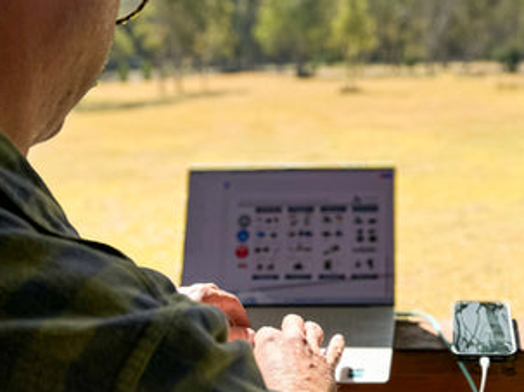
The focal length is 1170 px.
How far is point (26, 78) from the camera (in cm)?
137.3
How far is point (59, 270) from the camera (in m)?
1.340
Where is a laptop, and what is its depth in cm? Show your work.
Pixel: (301, 251)
Edges: (189, 175), (393, 313)
Size in pixels = sqrt((393 - 189)^2 + (313 - 175)^2) = 246 px
Actual size: about 33.4 cm
Distance from the camera = focal length * actual size / size in pixels = 1170 * 33.4 / 246 = 158.9 cm
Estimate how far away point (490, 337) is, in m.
1.557
